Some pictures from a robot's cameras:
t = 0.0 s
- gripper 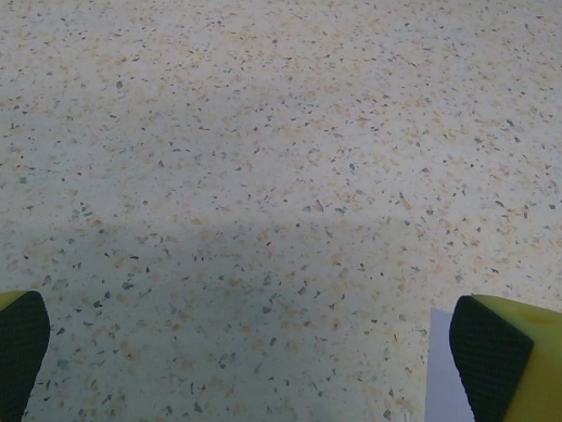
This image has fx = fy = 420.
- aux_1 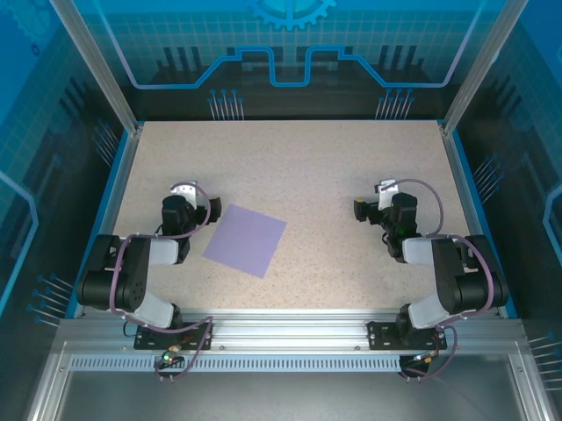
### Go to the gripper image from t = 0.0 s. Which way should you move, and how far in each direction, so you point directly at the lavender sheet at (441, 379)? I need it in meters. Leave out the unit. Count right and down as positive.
(+0.069, +0.063)

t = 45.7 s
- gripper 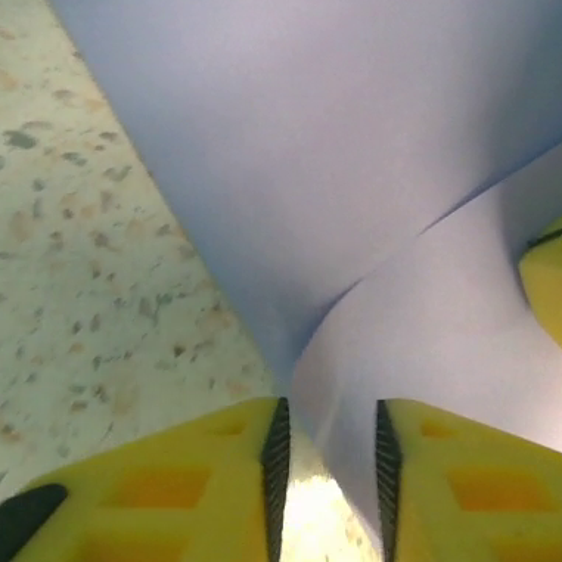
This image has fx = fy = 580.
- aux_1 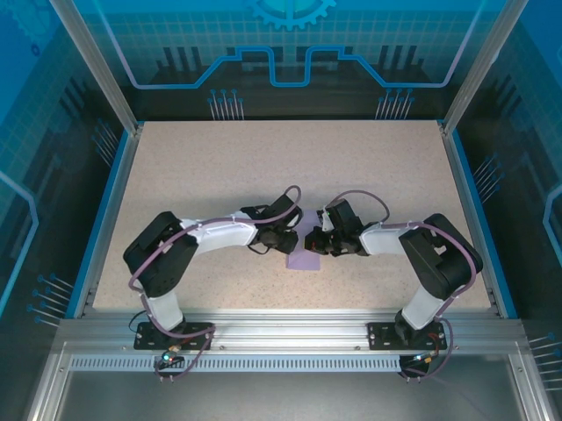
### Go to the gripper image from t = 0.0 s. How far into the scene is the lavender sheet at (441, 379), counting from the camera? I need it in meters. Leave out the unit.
0.148

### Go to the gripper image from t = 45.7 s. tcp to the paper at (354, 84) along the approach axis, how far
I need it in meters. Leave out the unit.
0.037

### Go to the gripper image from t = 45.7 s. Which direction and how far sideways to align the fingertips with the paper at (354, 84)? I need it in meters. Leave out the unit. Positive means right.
+0.004

